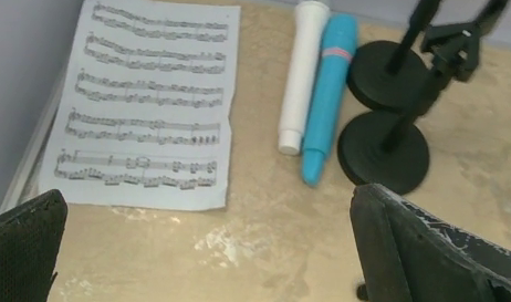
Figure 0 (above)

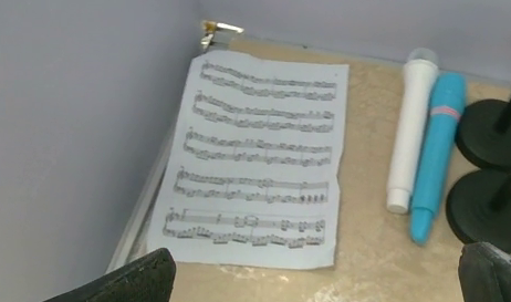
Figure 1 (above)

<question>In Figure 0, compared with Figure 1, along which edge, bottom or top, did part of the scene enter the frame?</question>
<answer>bottom</answer>
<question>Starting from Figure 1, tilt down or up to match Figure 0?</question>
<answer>down</answer>
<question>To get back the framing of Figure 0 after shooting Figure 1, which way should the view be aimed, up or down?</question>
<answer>down</answer>
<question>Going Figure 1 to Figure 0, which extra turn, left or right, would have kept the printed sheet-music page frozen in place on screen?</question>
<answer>left</answer>
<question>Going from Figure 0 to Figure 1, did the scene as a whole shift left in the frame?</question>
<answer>no</answer>
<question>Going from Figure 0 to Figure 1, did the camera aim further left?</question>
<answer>yes</answer>
